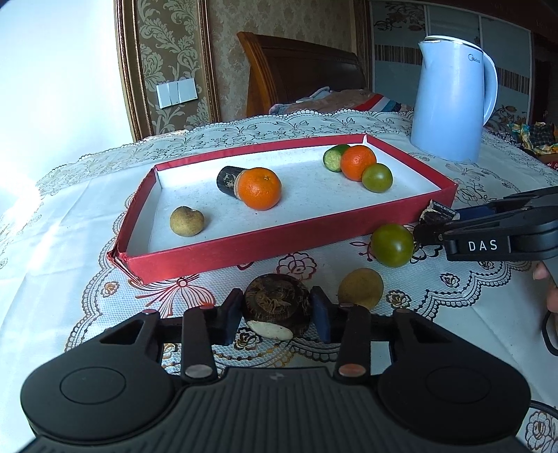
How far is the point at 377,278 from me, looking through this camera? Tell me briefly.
The camera sees the point at 377,278 at a depth of 6.1 inches.
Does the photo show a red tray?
yes
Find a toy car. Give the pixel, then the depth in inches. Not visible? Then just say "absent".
absent
